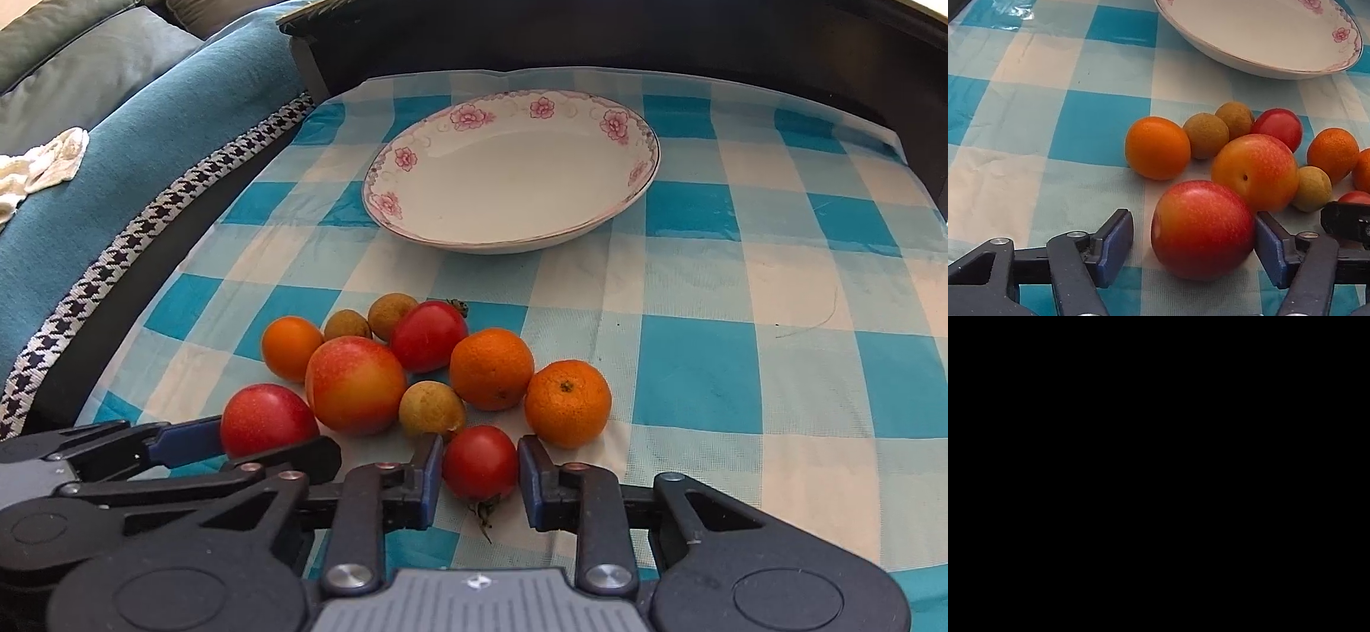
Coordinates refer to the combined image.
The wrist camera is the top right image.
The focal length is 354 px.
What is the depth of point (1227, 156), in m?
0.168
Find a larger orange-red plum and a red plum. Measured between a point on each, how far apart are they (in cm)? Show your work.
Larger orange-red plum: at (1255, 172), depth: about 16.2 cm
Red plum: at (1202, 229), depth: about 13.6 cm
Offset across the image: about 3.2 cm
Depth offset = 16.2 - 13.6 = 2.6 cm
Total distance = sqrt(offset across the image^2 + depth offset^2) = sqrt(3.2^2 + 2.6^2) = 4.1 cm
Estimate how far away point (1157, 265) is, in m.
0.160
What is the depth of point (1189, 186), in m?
0.147
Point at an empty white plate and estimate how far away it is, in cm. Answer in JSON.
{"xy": [1257, 26], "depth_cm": 30.3}
